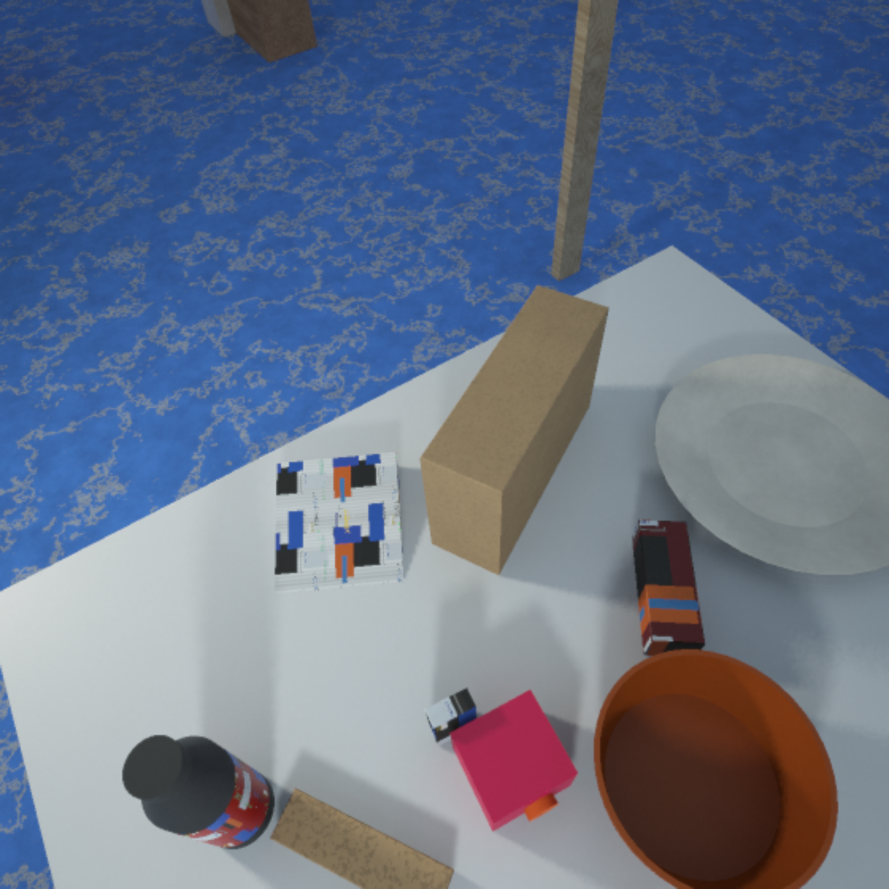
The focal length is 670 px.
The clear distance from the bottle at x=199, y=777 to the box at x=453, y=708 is 115 millimetres.
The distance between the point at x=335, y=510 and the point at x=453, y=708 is 208 millimetres.
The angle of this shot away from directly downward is 36°.
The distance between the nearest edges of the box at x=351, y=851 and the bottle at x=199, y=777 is 10 millimetres.
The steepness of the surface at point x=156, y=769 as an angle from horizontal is 0°.
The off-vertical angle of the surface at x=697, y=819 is 90°.
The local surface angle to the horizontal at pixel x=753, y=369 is 15°.
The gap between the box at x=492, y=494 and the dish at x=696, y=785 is 125 millimetres.
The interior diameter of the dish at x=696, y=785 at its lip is 134 millimetres.
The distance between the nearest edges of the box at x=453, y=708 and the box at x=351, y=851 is 64 millimetres.
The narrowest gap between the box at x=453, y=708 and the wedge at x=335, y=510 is 113 millimetres.
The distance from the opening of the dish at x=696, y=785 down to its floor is 53 millimetres.
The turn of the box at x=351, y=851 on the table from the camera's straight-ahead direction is 62°.
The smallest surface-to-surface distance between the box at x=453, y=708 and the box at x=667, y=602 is 136 millimetres.
